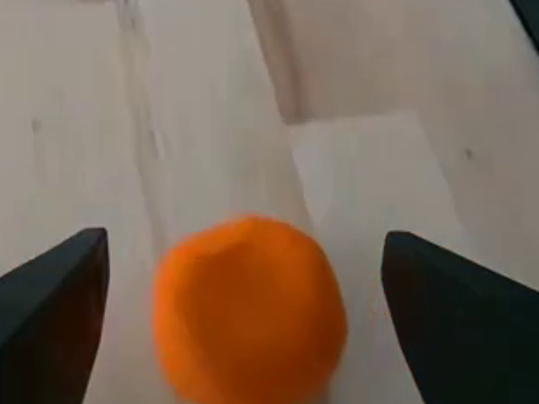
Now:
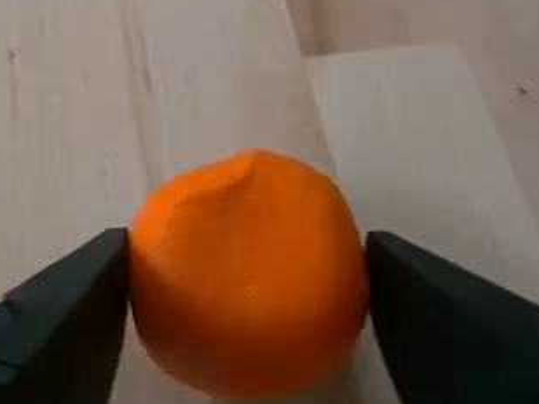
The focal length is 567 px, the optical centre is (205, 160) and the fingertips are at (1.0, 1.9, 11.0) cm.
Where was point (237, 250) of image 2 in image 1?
[238, 302]
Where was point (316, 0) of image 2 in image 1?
[295, 73]
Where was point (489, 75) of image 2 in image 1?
[440, 140]
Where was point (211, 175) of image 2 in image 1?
[213, 238]
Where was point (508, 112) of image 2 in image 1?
[457, 170]
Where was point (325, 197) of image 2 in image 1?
[309, 254]
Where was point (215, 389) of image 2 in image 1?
out of view
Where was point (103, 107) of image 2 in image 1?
[115, 170]
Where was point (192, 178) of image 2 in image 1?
[197, 241]
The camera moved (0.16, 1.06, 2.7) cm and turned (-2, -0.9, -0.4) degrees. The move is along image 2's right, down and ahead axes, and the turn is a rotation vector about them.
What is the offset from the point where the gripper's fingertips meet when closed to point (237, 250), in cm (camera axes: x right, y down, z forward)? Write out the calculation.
Same point in image 1: (238, 302)
Lens distortion: small, but there's too little parallax to triangulate reliably
Estimated depth ≈ 8.8 cm
Right of the camera = (x - centre x) × depth / focal length = (237 - 205) × 8.8 / 567 = 0.5 cm
Down from the camera = (y - centre y) × depth / focal length = (250 - 160) × 8.8 / 567 = 1.4 cm
Offset = (right, down, depth) - fingertips = (0.5, 1.4, 8.8) - (1.0, 1.9, 11.0) = (-0.5, -0.5, -2.2) cm
Between the fingers? maybe
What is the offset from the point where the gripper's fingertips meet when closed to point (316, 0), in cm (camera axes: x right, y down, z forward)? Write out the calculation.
Same point in image 1: (295, 73)
Lens distortion: small
With the camera's turn undone = (295, 73) rotated by (2, 0.9, 0.4) degrees = (305, 53)
Disparity in y = 53 - 0 = 53 px
Pixels from centre = 53 - 160 = -107 px
Depth = (focal length × move down - pixels from centre × move ahead) / disparity = (567 × 1.06 - (-107) × 2.7) / 53 = (601.02 - (-288.9)) / 53 = 889.92 / 53 = 16.8 cm
Right of the camera = (x - centre x) × depth / focal length = (316 - 205) × 16.8 / 567 = 3.3 cm
Down from the camera = (y - centre y) × depth / focal length = (0 - 160) × 16.8 / 567 = -4.7 cm
Offset = (right, down, depth) - fingertips = (3.3, -4.7, 16.8) - (1.0, 1.9, 11.0) = (2.3, -6.6, 5.8) cm
Between the fingers? no
